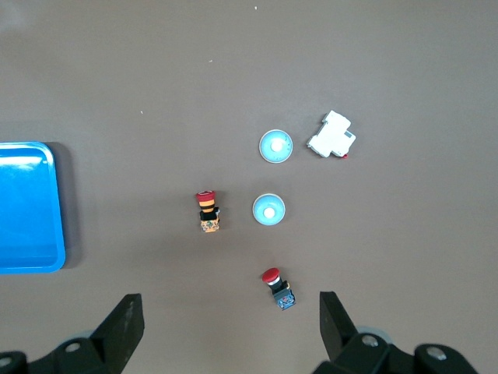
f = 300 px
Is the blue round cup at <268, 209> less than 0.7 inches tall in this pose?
No
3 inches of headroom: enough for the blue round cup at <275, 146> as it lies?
Yes
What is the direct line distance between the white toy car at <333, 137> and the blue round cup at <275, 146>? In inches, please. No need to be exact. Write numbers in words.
Four inches
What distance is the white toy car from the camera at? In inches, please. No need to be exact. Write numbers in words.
Twenty-two inches
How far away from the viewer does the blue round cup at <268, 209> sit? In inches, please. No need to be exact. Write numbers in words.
Twenty-two inches
